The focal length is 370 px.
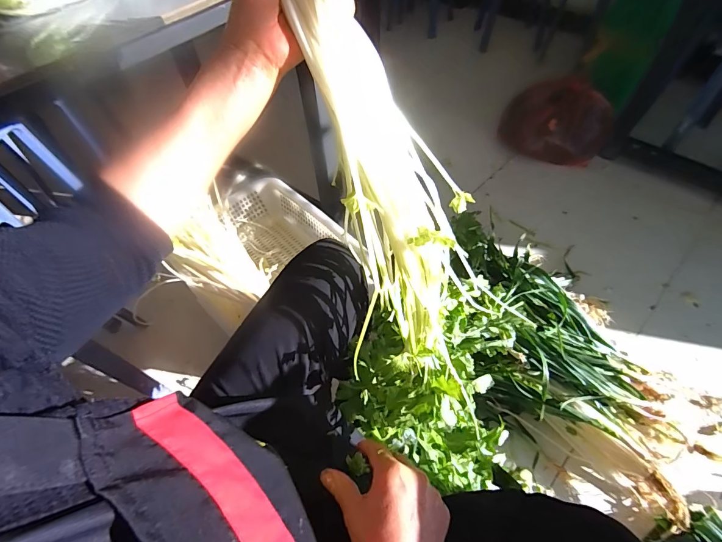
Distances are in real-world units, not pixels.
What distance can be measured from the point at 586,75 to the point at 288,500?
1.521 meters

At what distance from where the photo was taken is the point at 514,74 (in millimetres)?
1855

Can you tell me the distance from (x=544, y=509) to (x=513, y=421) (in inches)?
18.43

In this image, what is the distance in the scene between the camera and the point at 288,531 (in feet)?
0.824

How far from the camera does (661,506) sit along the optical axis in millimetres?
702

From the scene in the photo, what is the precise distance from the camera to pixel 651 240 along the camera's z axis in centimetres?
111.9

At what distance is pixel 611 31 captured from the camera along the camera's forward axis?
1219 mm

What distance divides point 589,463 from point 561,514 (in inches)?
18.61

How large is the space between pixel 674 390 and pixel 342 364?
0.719m

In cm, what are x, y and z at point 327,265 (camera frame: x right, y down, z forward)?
(-4.4, -0.7, 49.7)

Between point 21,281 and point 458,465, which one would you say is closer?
point 21,281

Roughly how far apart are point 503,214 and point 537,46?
1.204m

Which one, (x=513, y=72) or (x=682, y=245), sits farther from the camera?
(x=513, y=72)

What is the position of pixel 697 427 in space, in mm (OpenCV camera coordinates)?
(716, 333, 790)

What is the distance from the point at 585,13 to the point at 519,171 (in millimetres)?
963

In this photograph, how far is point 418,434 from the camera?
27.06 inches

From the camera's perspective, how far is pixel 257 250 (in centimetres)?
100.1

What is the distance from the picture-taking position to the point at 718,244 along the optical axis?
1.085 meters

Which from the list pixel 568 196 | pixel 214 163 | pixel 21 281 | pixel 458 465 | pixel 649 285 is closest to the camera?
pixel 21 281

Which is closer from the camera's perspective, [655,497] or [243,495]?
[243,495]

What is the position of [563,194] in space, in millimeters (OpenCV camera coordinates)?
(658, -249, 1210)

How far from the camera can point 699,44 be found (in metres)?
1.281

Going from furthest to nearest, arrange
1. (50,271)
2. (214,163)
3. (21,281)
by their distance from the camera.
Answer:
(214,163), (50,271), (21,281)
